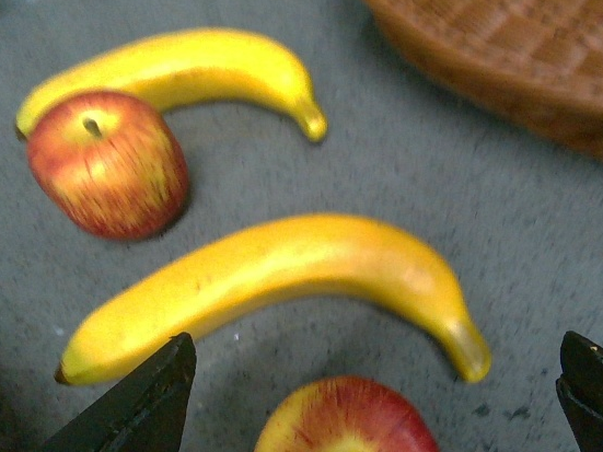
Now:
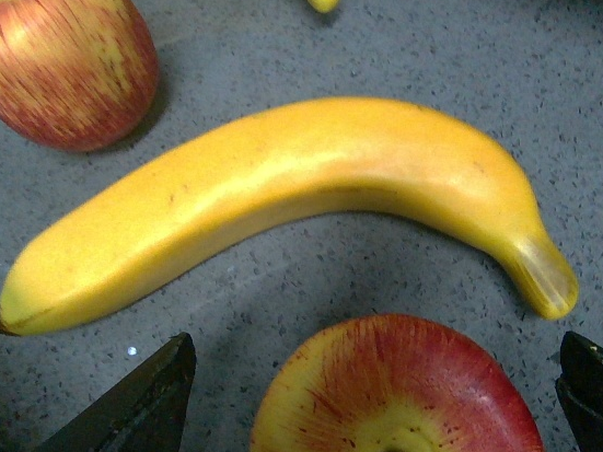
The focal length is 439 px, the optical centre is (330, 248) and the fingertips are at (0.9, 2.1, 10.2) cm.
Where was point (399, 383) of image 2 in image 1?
[351, 422]
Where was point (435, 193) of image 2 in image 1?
[388, 285]
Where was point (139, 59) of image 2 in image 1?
[176, 177]
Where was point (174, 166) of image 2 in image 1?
[201, 263]
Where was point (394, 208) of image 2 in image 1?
[360, 295]
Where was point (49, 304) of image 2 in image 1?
[102, 362]
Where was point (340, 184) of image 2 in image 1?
[321, 277]
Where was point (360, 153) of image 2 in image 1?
[336, 256]
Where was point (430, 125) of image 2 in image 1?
[386, 237]
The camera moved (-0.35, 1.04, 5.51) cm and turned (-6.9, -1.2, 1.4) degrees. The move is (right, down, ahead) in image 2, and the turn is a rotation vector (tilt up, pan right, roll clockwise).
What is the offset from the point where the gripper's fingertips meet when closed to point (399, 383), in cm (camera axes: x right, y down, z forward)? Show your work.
Match in image 1: (351, 422)
Lens distortion: small
Without the rotation = (351, 422) rotated by (6.9, 1.2, -1.4) degrees = (363, 363)
Shift in x = 363 - 399 = -36 px
Pixels from centre = 363 - 330 = 33 px
Depth = (focal length * move right - pixels from centre * move ahead) / shift = (439 * (-0.35) - 33 * 5.51) / (-36) = (-153.65 - 181.83) / (-36) = -335.48 / (-36) = 9.3 cm
Right of the camera = (x - centre x) * depth / focal length = (399 - 330) * 9.3 / 439 = 1.5 cm
Down from the camera = (y - centre y) * depth / focal length = (383 - 248) * 9.3 / 439 = 2.9 cm
From the fingertips = (right, down, depth) - fingertips = (1.5, 2.9, 9.3) - (0.9, 2.1, 10.2) = (0.6, 0.8, -0.9) cm
If I closed now, would that point be between the fingertips? yes
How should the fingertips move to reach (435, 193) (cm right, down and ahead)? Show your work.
Match in image 1: (388, 285)
Lens distortion: small
Without the rotation = (388, 285) rotated by (6.9, 1.2, -1.4) degrees = (397, 231)
Shift in x = 397 - 435 = -38 px
Pixels from centre = 397 - 330 = 67 px
Depth = (focal length * move right - pixels from centre * move ahead) / shift = (439 * (-0.35) - 67 * 5.51) / (-38) = (-153.65 - 369.17) / (-38) = -522.82 / (-38) = 13.8 cm
Right of the camera = (x - centre x) * depth / focal length = (435 - 330) * 13.8 / 439 = 3.3 cm
Down from the camera = (y - centre y) * depth / focal length = (193 - 248) * 13.8 / 439 = -1.7 cm
From the fingertips = (right, down, depth) - fingertips = (3.3, -1.7, 13.8) - (0.9, 2.1, 10.2) = (2.4, -3.8, 3.6) cm
If I closed now, would that point be between the fingertips? no
